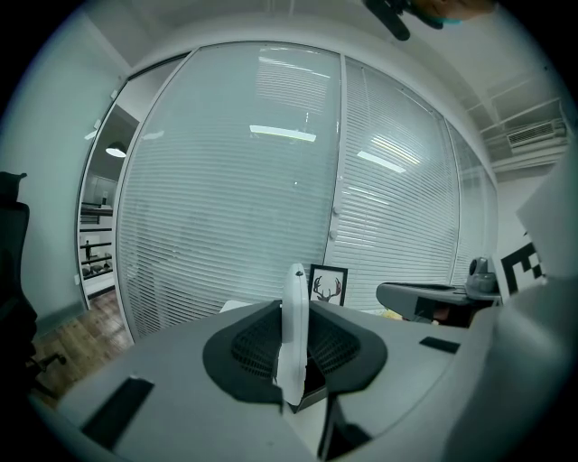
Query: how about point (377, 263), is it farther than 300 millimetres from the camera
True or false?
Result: true
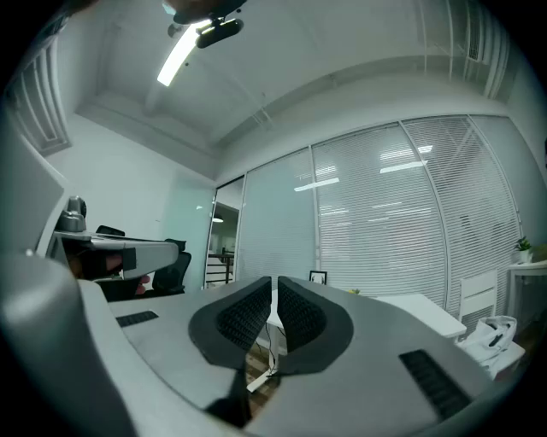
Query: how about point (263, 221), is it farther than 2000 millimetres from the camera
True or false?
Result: false
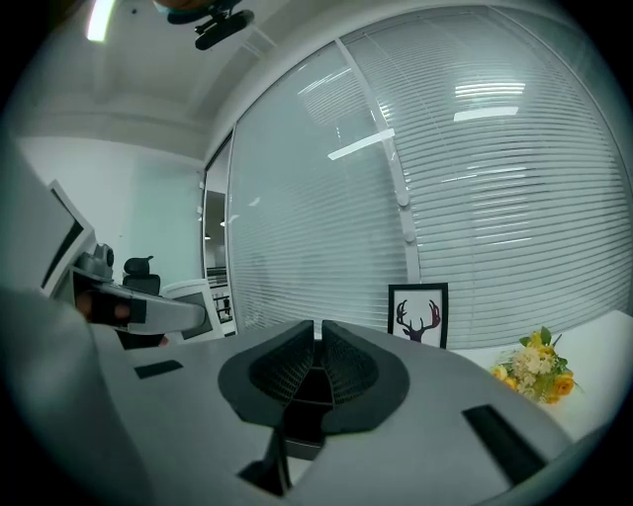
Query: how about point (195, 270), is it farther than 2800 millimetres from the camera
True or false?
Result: false
